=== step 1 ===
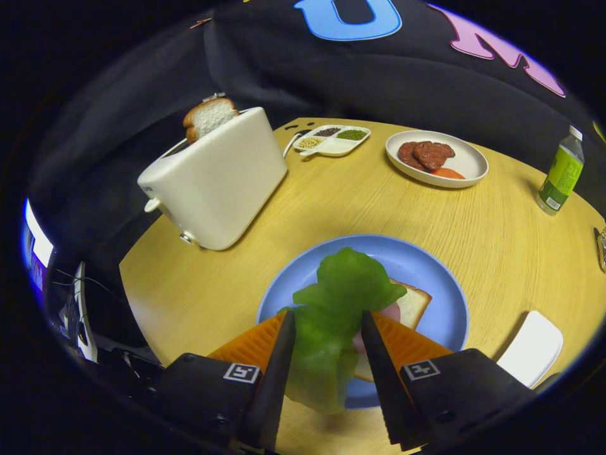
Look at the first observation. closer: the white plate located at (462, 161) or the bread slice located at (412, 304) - The bread slice
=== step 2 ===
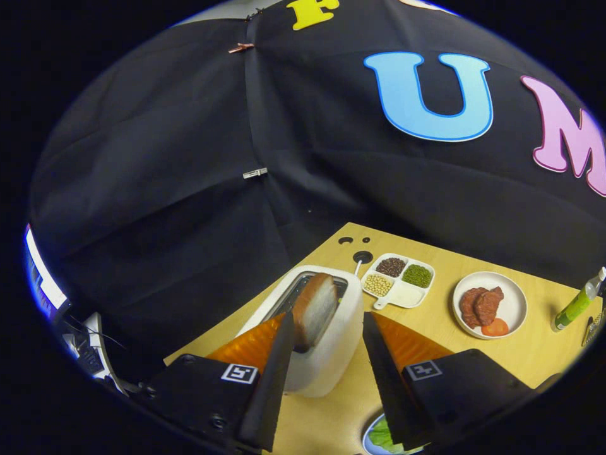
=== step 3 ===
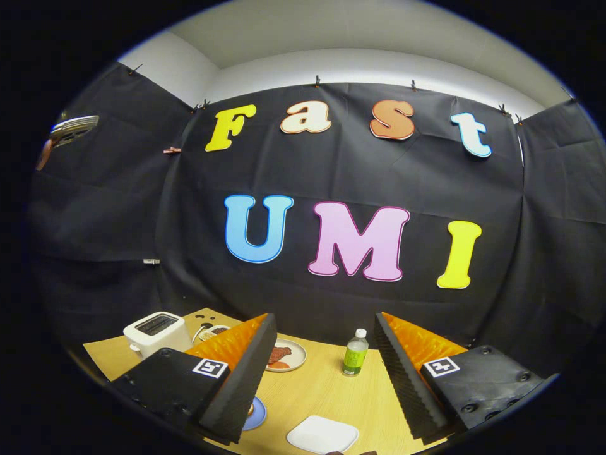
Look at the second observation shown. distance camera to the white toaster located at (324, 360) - 7 inches
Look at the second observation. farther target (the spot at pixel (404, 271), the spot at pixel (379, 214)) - The spot at pixel (379, 214)
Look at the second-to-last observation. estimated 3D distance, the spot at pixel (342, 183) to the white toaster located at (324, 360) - 25 inches
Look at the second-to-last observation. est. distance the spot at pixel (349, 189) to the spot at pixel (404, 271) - 15 inches
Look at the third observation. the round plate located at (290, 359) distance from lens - 22 inches
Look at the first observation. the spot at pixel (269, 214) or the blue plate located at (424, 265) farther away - The spot at pixel (269, 214)
